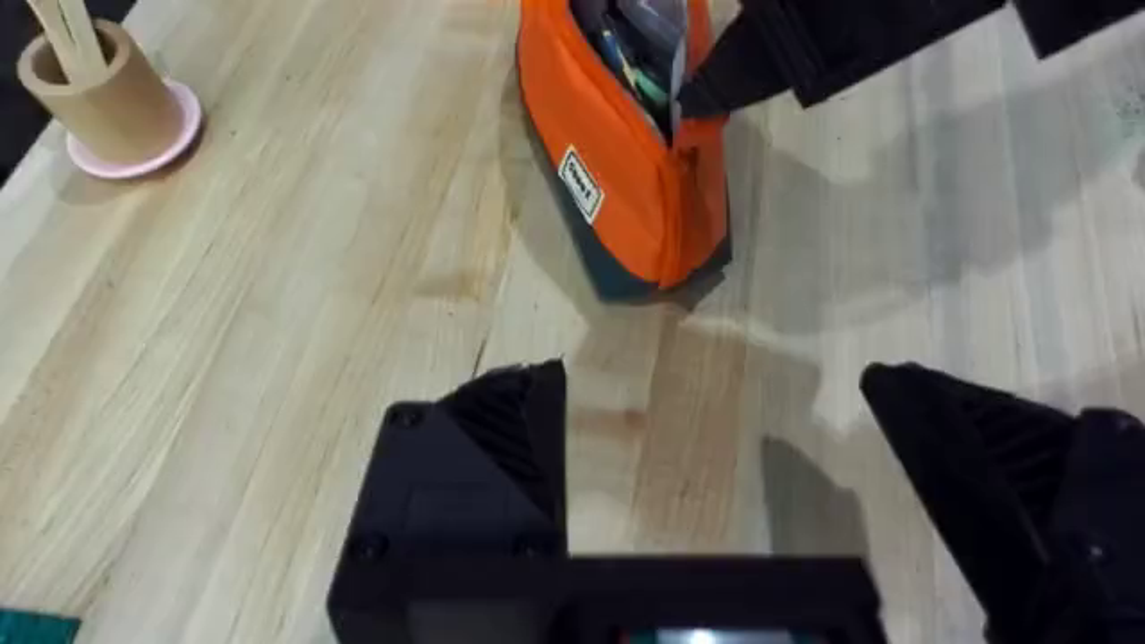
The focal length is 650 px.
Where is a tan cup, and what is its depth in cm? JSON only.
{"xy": [120, 113], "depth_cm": 36.5}
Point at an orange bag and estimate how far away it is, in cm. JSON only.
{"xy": [641, 188], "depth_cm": 29.3}
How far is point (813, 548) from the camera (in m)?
0.296
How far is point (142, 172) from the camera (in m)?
0.386
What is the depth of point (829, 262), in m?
0.363
